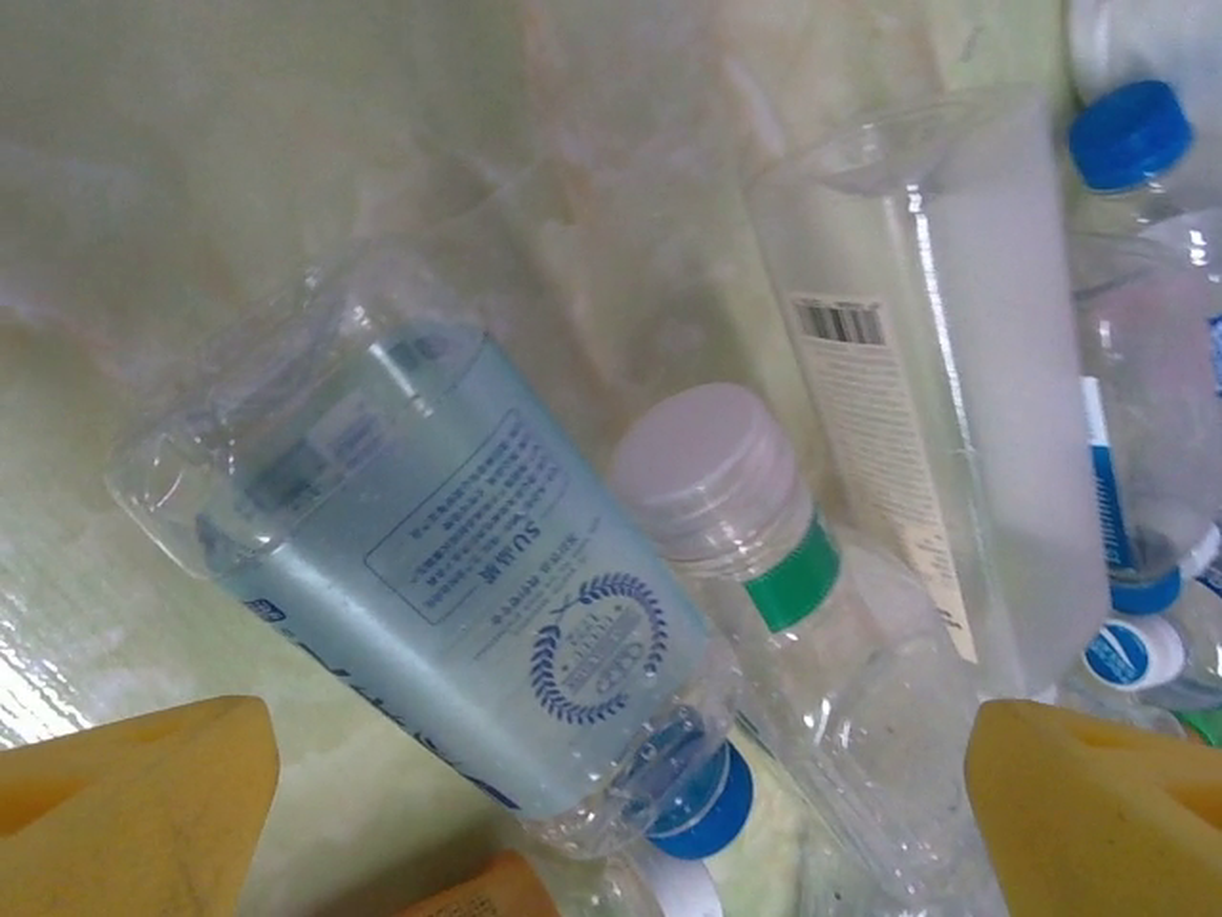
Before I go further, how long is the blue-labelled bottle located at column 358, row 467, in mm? 161
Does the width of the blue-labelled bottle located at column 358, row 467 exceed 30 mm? Yes.
